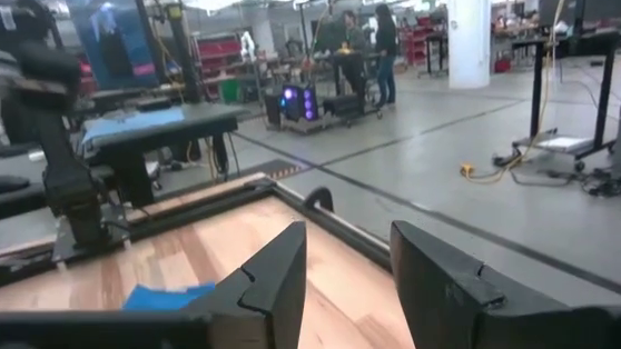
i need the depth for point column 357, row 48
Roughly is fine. 511 centimeters.
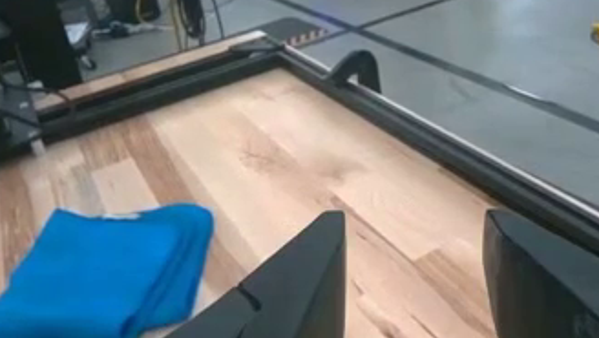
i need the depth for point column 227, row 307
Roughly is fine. 7 centimeters.
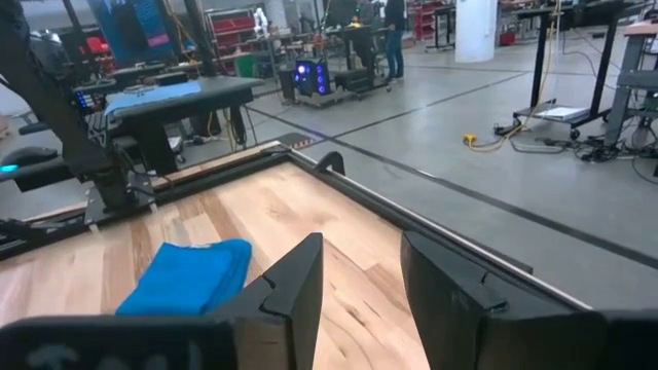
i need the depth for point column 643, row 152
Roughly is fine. 247 centimeters.
